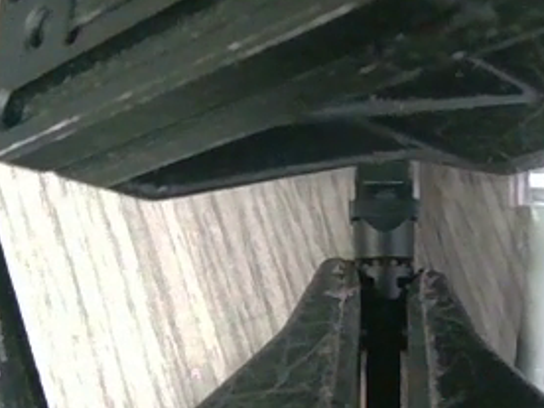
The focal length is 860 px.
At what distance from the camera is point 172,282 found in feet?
0.51

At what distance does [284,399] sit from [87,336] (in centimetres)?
7.5

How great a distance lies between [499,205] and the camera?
150 millimetres

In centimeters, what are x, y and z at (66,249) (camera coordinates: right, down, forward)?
(-3.5, 0.8, 15.7)

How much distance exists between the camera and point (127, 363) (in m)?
0.15

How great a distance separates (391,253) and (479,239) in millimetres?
29

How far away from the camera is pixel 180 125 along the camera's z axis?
6.6 cm

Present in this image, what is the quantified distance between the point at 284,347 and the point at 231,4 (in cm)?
5.7

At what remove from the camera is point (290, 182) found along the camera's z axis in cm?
15.4

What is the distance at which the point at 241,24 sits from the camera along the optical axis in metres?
0.05

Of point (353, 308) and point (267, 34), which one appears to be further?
point (353, 308)

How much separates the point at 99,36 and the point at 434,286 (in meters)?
0.08

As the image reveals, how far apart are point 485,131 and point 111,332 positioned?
7.9cm

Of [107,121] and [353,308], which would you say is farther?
[353,308]

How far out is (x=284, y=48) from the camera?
5.2 centimetres

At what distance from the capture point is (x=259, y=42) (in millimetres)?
53

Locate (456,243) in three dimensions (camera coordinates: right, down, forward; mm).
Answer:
(33, 7, 151)

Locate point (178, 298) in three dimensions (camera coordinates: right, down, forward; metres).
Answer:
(-0.016, 0.017, 0.155)

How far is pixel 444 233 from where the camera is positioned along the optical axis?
151mm
